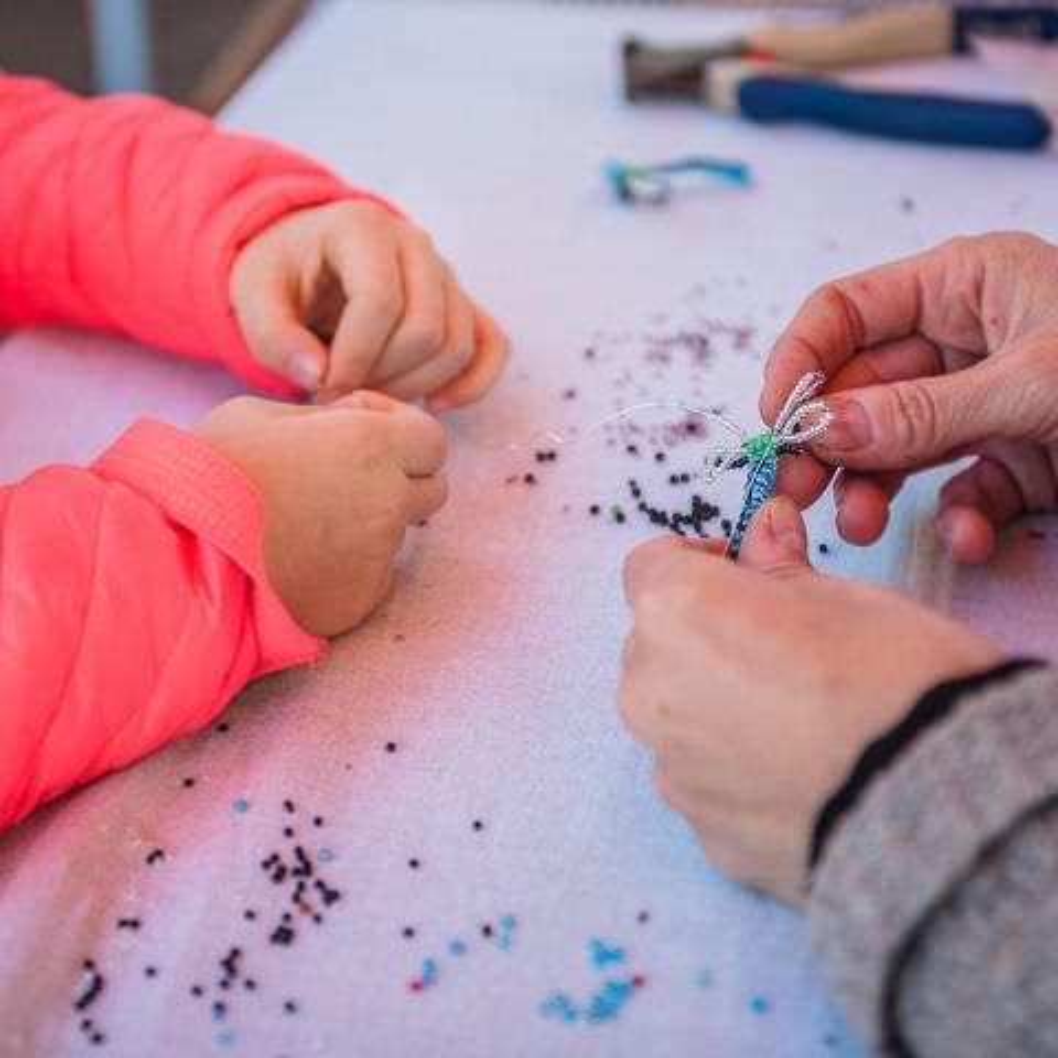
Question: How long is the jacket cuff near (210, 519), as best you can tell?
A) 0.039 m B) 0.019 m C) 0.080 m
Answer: C) 0.080 m

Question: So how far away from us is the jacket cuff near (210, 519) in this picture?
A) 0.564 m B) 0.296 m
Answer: A) 0.564 m

